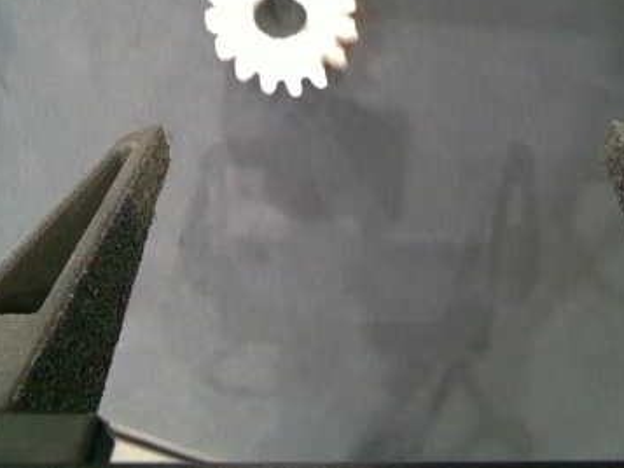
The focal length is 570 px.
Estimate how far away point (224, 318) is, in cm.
23.6
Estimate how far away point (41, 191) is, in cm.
22.1
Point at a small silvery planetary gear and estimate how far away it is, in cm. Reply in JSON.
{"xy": [280, 23], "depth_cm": 17.1}
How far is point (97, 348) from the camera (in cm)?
9.0
